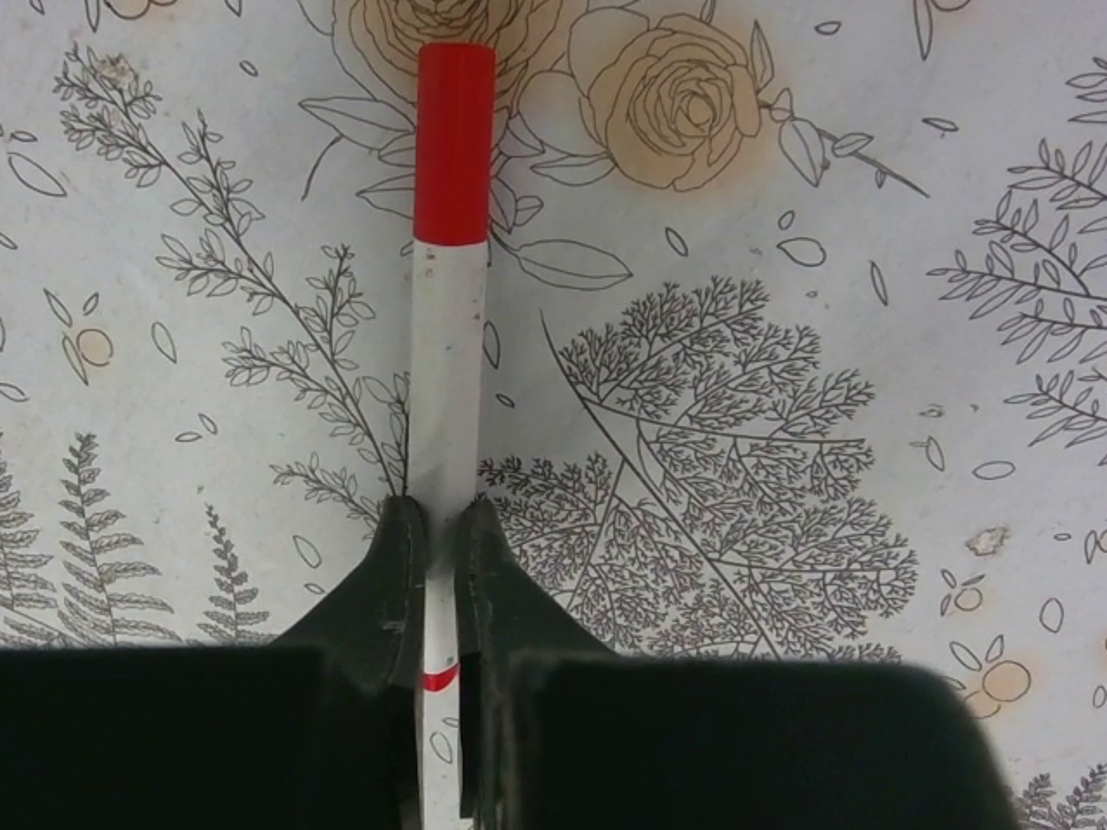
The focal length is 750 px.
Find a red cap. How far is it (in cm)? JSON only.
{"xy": [456, 66], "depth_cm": 11.4}
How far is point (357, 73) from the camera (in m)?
0.124
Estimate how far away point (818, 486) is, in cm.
14.6
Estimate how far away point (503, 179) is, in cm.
12.9
